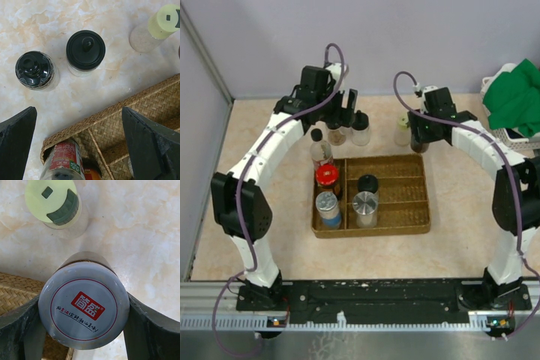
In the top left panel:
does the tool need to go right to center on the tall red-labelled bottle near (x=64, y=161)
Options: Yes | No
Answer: No
